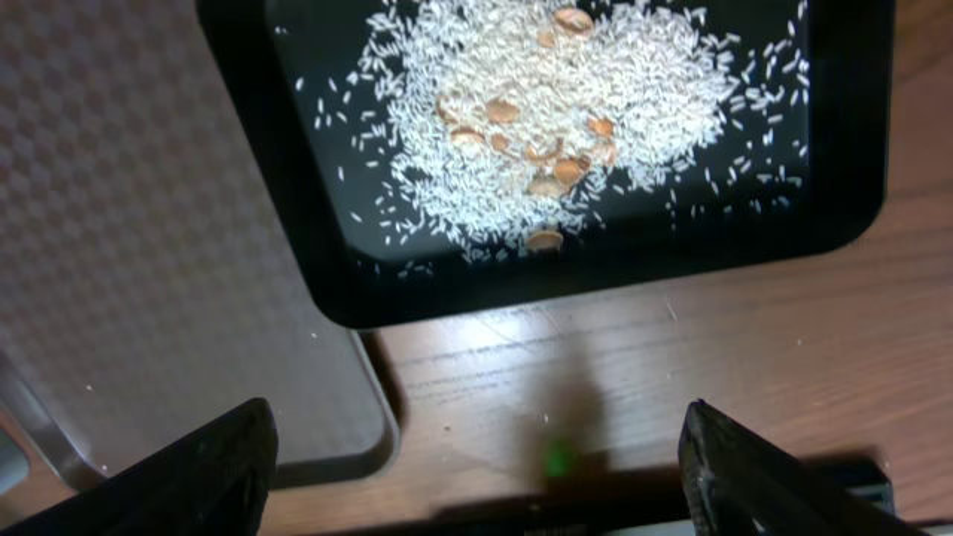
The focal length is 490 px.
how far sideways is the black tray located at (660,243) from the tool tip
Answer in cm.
right 9.9 centimetres

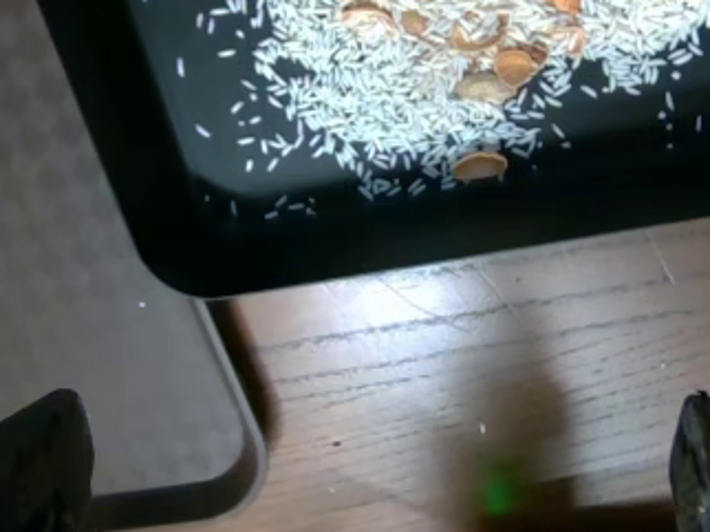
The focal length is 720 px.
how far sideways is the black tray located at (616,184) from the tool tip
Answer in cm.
right 8.7 centimetres

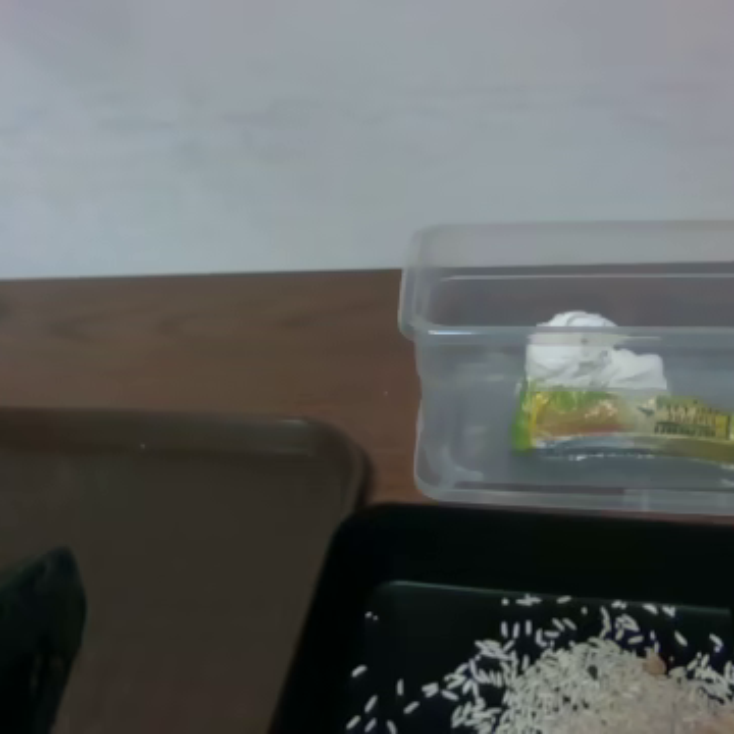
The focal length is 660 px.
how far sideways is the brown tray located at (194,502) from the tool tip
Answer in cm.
left 11.3 centimetres

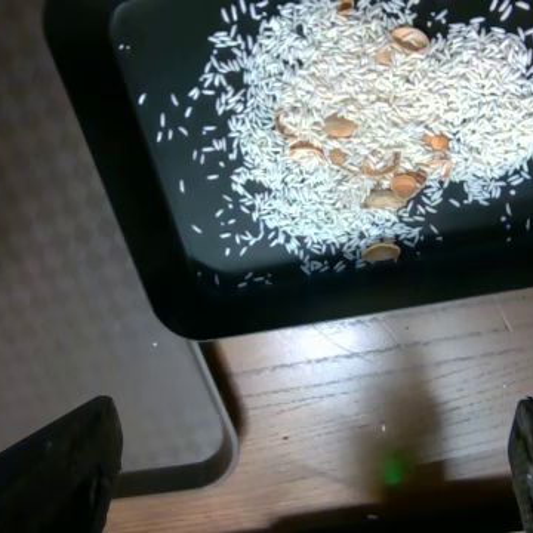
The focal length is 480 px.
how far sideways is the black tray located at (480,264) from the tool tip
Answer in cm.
right 9.1 centimetres

